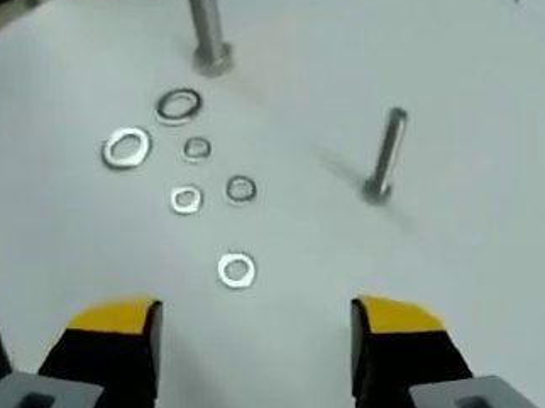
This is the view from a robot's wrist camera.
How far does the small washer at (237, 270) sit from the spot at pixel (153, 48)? 221 millimetres
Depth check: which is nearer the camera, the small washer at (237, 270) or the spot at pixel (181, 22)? The small washer at (237, 270)
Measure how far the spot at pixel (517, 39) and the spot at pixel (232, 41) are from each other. 291 millimetres
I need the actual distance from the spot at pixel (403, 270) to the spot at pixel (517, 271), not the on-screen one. 70 millimetres
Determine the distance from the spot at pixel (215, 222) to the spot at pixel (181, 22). 224 millimetres
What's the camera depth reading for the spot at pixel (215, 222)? 192 millimetres
